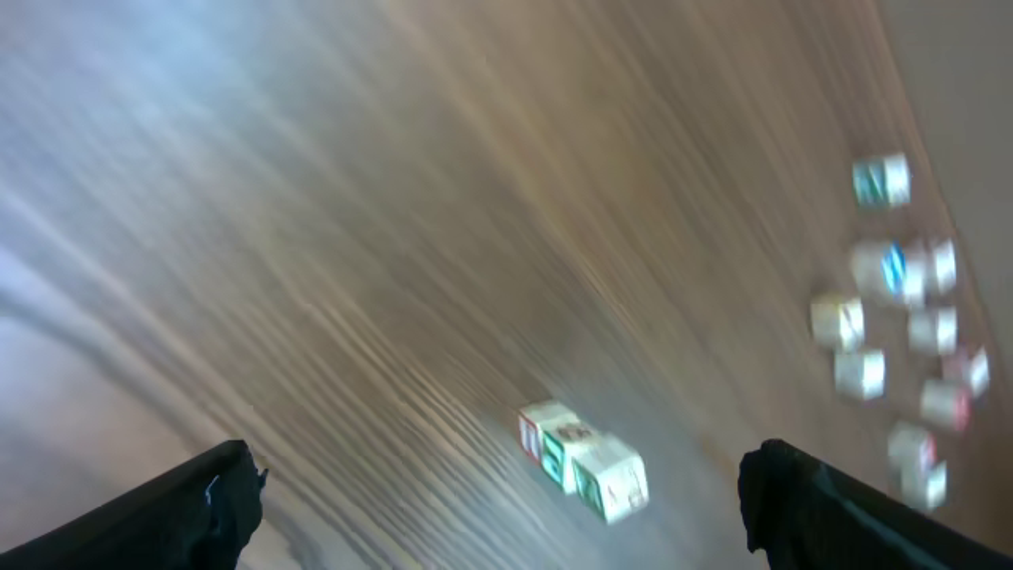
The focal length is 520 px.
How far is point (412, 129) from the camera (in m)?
0.30
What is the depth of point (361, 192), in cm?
29.3
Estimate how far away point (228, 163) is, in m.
0.26
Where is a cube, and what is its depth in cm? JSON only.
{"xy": [610, 474], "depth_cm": 28.0}
